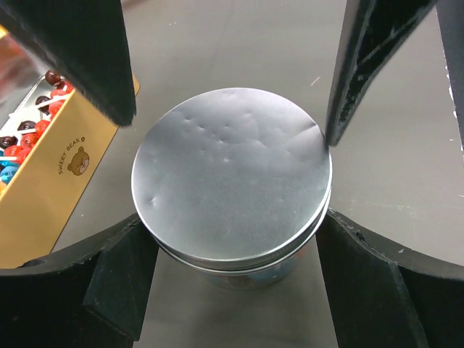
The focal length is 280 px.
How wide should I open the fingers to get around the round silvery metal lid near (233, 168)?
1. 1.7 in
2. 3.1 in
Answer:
2
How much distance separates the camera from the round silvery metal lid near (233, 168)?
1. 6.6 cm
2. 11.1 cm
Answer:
2
